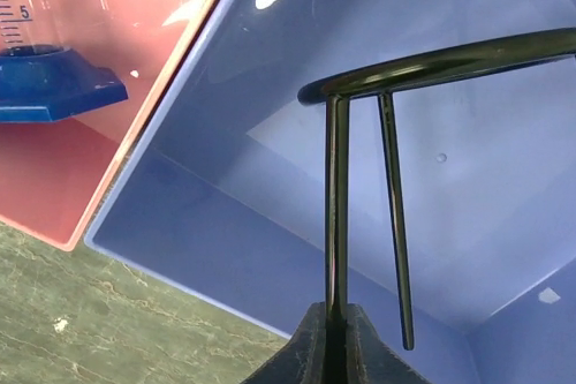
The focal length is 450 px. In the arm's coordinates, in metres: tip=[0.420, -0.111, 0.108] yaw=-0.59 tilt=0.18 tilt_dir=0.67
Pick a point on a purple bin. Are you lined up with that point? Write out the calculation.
Purple bin: pixel (494, 203)
Going straight down, the gripper lands at: (326, 172)
Offset right in the image ≈ 0.087 m
Offset up in the image ≈ -0.020 m
Image right, in the arm's axes = (cos(yaw), sin(yaw)) = (cos(-0.59), sin(-0.59)) = (0.831, -0.556)
Image up, in the arm's axes = (-sin(yaw), cos(yaw)) = (0.556, 0.831)
Move = offset right × image right + offset up × image up = 0.087 × (0.831, -0.556) + (-0.020) × (0.556, 0.831) = (0.061, -0.065) m
Goal = tip + move = (0.420, -0.111) + (0.061, -0.065) = (0.481, -0.176) m
Distance to move = √(0.061² + (-0.065)²) = 0.089 m
Lined up (within 0.02 m)? 0.089 ≥ 0.02, so no
